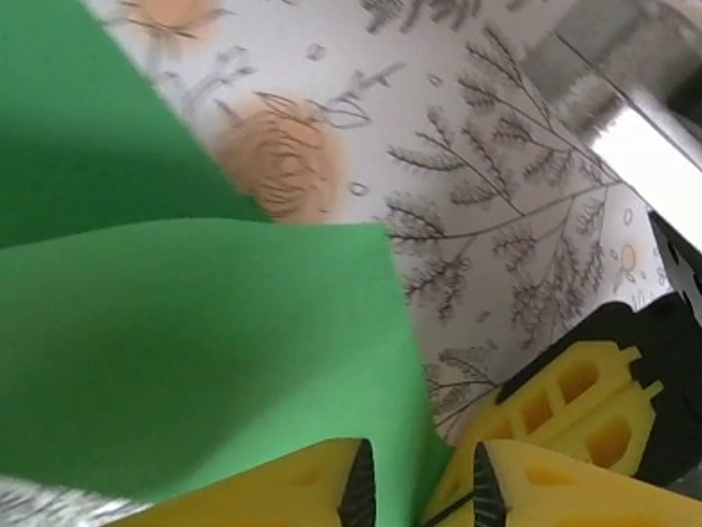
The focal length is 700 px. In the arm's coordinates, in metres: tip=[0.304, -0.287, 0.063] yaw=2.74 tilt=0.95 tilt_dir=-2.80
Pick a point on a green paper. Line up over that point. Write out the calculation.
Green paper: at (63, 308)
Going straight down, the gripper lands at: (251, 435)
Gap right in the image ≈ -0.033 m
Gap up in the image ≈ 0.023 m
Image right, in the arm's axes = (cos(yaw), sin(yaw)) = (cos(2.74), sin(2.74)) = (-0.920, 0.391)
Image up, in the arm's axes = (-sin(yaw), cos(yaw)) = (-0.391, -0.920)
Move = gap right × image right + gap up × image up = -0.033 × (-0.920, 0.391) + 0.023 × (-0.391, -0.920) = (0.021, -0.034) m
Target = tip + move = (0.304, -0.287) + (0.021, -0.034) = (0.325, -0.321) m
Length of the move = √(0.021² + (-0.034)²) = 0.040 m
Lined up before the move (within 0.02 m)? 0.040 ≥ 0.02, so no
